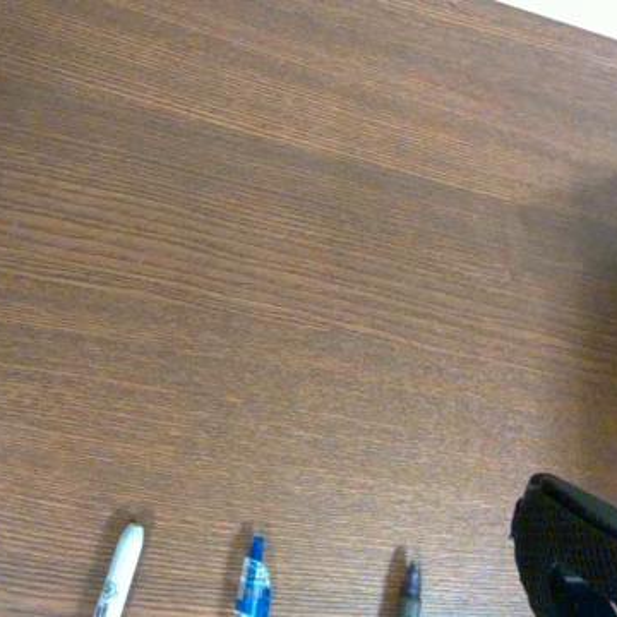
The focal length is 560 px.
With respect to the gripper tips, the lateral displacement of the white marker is 0.056 m to the left.
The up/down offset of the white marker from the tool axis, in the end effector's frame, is 0.132 m down.
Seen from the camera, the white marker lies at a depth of 0.248 m.
